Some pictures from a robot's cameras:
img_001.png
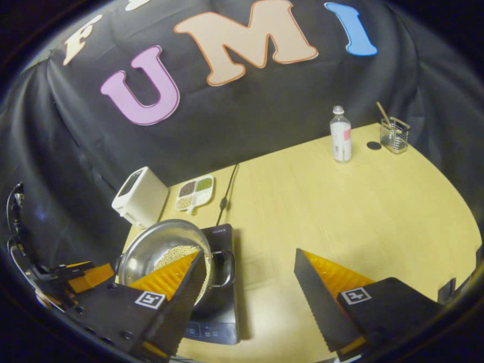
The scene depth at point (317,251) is 27.2 cm.
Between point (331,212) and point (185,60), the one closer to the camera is point (331,212).
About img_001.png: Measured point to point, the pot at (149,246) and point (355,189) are 52.6 cm apart.
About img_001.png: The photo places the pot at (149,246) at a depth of 37.4 cm.
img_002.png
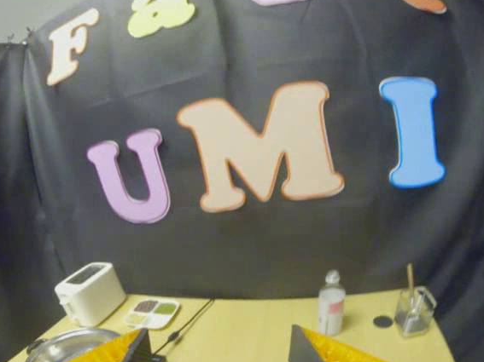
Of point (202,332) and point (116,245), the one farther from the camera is point (116,245).
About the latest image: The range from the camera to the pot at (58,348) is 41.5 cm.
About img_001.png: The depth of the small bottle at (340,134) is 40.0 cm.
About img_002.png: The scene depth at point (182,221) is 73.7 cm.
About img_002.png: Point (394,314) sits 54.0 cm from the camera.
